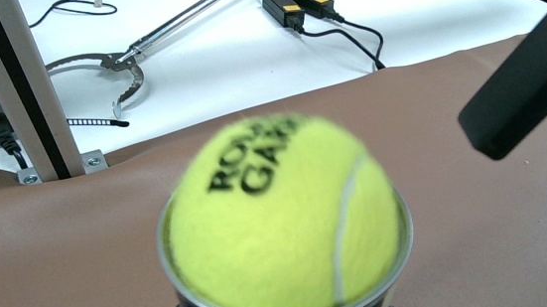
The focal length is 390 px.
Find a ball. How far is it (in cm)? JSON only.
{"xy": [284, 224], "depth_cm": 9.6}
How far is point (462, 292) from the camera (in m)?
0.350
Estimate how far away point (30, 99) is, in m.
0.321
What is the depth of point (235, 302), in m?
0.094
